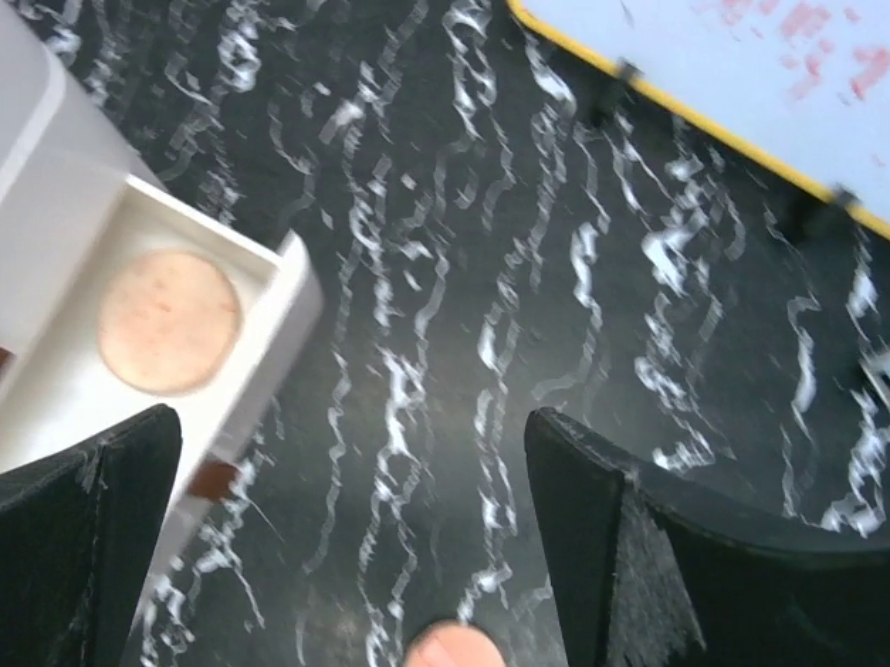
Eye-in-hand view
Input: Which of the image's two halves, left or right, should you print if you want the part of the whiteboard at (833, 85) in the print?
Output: right
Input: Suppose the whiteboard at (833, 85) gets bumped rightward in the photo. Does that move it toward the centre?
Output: no
